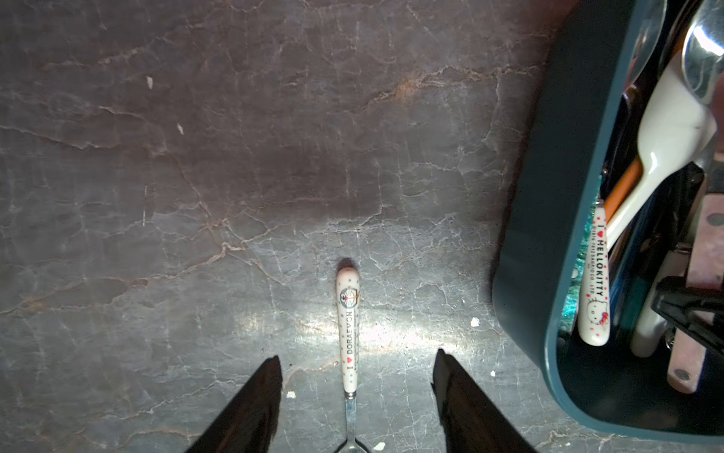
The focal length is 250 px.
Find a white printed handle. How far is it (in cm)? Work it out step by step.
Pixel: (348, 277)
Opposite edges: (347, 267), (347, 395)
Span in the image = 395 - 267 = 128 px
Real span ≈ 8.6 cm
Distance = focal length * real span / span in the image = 250 * 8.6 / 128 = 16.8 cm
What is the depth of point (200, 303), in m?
0.17
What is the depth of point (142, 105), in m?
0.15
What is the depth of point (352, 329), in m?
0.17
